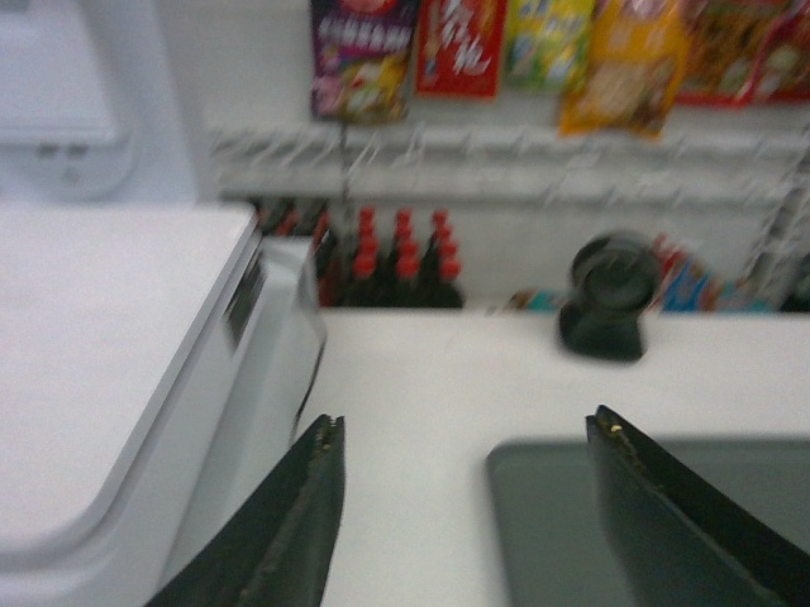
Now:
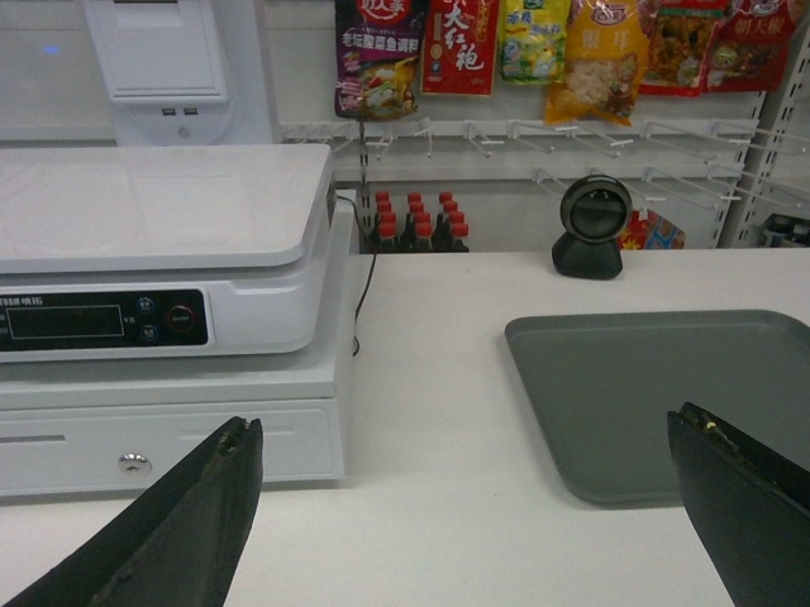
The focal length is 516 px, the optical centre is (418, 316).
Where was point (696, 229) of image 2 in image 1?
[728, 257]
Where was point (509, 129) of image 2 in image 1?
[516, 142]
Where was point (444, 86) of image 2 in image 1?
[442, 87]
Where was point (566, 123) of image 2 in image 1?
[585, 134]
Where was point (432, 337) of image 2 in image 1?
[391, 459]
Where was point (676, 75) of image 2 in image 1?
[721, 81]
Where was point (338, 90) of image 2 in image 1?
[314, 91]
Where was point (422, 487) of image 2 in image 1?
out of view
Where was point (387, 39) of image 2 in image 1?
[372, 32]
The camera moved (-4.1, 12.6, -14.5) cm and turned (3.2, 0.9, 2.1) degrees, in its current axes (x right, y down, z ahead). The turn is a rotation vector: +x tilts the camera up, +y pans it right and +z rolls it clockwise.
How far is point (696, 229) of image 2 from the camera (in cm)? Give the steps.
In image 1: (728, 257)
Lens distortion: small
Without the rotation = (728, 257) rotated by (-3.2, -0.9, -2.1) degrees = (714, 275)
Disparity in y = 275 - 229 = 46 px
Pixels from centre = 275 - 316 = -41 px
Depth = (focal length * move down - pixels from centre * move ahead) / disparity = (516 * 12.6 - (-41) * (-14.5)) / 46 = (6501.6 - 594.5) / 46 = 5907.1 / 46 = 128.4 cm
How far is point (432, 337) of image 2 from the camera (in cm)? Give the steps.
In image 1: (391, 459)
Lens distortion: small
Without the rotation = (391, 459) rotated by (-3.2, -0.9, -2.1) degrees = (388, 492)
Disparity in y = 492 - 337 = 155 px
Pixels from centre = 492 - 316 = 176 px
Depth = (focal length * move down - pixels from centre * move ahead) / disparity = (516 * 12.6 - 176 * (-14.5)) / 155 = (6501.6 - (-2552)) / 155 = 9053.6 / 155 = 58.4 cm
